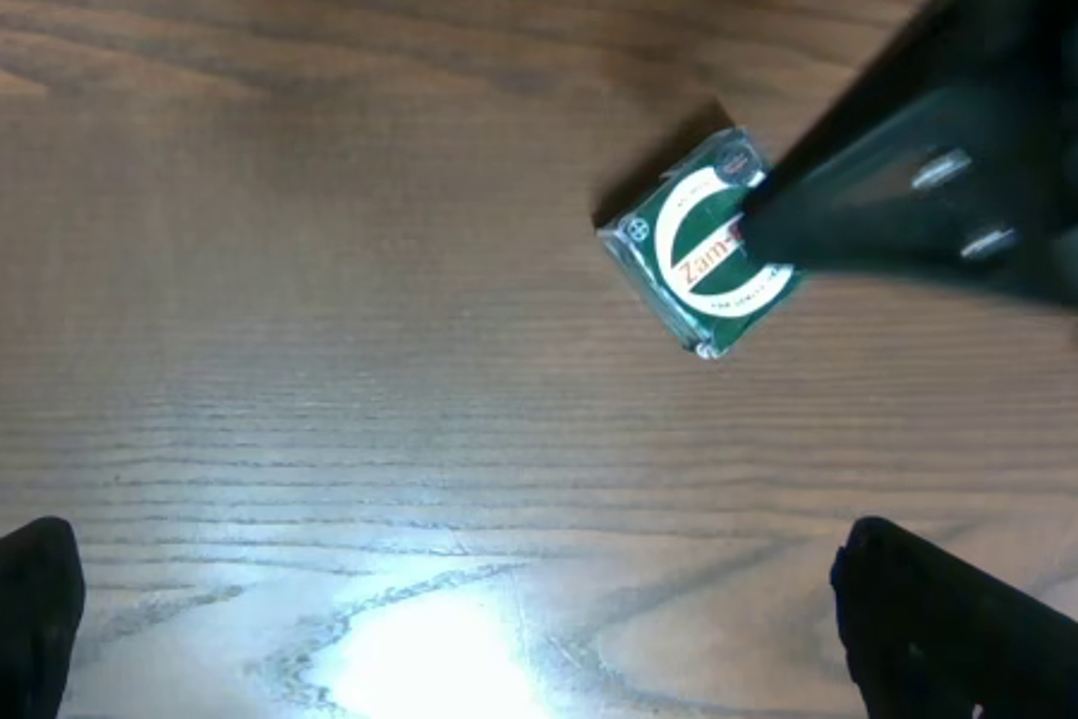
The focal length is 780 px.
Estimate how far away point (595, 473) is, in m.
0.31
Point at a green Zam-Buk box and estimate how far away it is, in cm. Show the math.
Pixel: (712, 291)
Edge pixels: (663, 178), (771, 307)
Span in the image = sqrt((771 - 663)^2 + (307 - 178)^2) = 168 px
Physical span: about 6.3 cm
Depth = focal length * physical span / span in the image = 780 * 6.3 / 168 = 29.2 cm
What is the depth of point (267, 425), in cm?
29.0
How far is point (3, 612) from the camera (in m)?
0.08
